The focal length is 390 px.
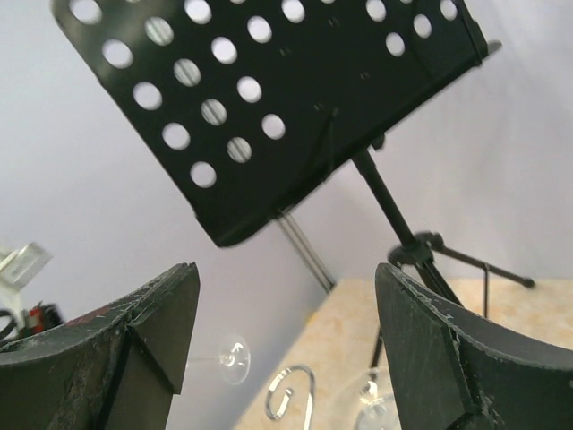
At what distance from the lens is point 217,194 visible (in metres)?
0.376

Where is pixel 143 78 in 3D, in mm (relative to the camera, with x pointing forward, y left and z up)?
(350, 128, 123)

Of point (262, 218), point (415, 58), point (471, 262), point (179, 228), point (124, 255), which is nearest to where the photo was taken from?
point (262, 218)

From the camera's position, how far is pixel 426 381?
0.092 m

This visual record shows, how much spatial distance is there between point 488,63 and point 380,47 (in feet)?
0.711

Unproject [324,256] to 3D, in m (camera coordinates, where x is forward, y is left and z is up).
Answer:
(1.061, -0.105, -0.114)

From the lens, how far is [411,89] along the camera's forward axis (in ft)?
1.415

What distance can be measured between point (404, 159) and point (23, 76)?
71.9cm

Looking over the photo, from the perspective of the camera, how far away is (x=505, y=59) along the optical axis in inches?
20.49

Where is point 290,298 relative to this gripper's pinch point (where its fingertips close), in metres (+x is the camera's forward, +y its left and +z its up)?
(0.884, -0.013, -0.202)

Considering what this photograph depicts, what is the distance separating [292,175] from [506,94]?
1.207ft

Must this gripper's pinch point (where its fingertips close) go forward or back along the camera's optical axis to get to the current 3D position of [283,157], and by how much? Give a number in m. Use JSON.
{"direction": "forward", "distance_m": 0.246}

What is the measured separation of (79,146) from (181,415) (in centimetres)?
58.8

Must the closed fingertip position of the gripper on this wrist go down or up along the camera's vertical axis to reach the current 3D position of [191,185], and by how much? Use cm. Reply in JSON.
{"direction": "up", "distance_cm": 4.9}

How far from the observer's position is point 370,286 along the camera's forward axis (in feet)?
3.183

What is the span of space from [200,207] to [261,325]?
25.90 inches

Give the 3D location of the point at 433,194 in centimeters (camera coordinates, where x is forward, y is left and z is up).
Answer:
(72.6, -27.9, 3.8)

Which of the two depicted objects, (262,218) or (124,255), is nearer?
(262,218)

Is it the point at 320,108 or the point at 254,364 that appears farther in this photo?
the point at 254,364

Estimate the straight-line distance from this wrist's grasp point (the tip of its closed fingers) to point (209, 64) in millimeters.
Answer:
284

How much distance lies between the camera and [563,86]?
49.7 cm

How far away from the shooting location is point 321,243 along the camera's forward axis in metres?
1.031

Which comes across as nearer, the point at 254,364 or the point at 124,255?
the point at 124,255

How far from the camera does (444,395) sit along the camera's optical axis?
82 millimetres

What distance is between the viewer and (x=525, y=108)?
0.542m

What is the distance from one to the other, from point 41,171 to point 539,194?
0.861 m

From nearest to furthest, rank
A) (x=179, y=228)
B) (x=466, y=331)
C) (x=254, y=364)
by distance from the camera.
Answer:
(x=466, y=331)
(x=179, y=228)
(x=254, y=364)
